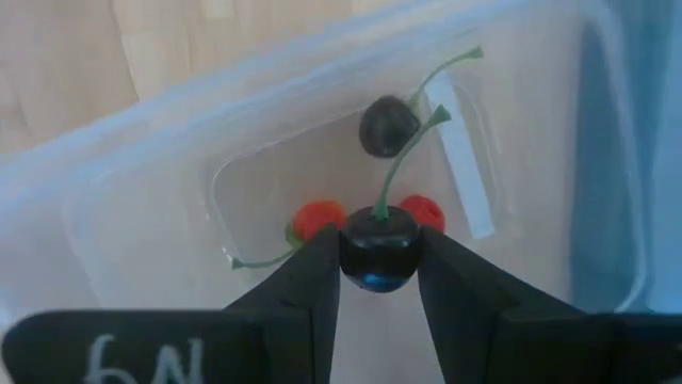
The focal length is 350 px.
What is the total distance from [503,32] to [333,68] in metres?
0.07

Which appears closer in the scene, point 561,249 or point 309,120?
point 309,120

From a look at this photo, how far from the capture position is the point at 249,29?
0.451ft

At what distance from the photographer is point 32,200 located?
0.489ft

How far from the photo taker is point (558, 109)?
0.15 metres

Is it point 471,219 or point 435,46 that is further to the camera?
point 471,219

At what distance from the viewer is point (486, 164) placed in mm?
158

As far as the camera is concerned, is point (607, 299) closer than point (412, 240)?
No

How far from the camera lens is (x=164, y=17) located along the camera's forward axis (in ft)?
0.44

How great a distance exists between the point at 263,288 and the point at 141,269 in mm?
123

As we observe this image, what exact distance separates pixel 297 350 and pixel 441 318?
0.132ft

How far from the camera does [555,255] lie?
173 millimetres

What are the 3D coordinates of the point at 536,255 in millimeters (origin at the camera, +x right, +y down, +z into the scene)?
(98, 32, 172)

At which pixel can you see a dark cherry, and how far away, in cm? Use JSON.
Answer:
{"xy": [378, 248], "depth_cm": 9.8}

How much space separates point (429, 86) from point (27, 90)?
0.541 feet

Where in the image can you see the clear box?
(128, 144)

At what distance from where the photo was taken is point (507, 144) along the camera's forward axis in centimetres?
15.7

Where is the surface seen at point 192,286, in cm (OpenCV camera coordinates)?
(-7.1, 4.6, 16.4)

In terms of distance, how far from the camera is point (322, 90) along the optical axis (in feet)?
0.48
